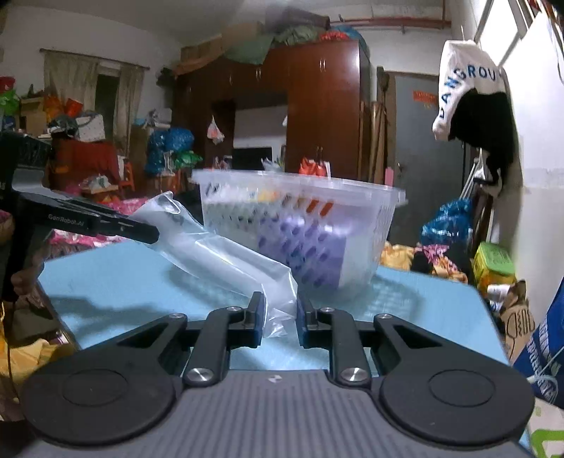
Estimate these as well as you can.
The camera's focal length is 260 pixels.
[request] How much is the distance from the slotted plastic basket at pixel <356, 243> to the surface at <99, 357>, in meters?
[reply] 0.25 m
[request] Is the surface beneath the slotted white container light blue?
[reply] Yes, the surface beneath the container is light blue.
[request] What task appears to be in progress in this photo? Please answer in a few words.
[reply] Handling a translucent plastic item
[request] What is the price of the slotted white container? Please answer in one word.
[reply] Unknown
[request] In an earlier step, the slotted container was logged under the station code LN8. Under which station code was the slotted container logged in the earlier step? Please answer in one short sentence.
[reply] The slotted container was logged under the station code LN8.
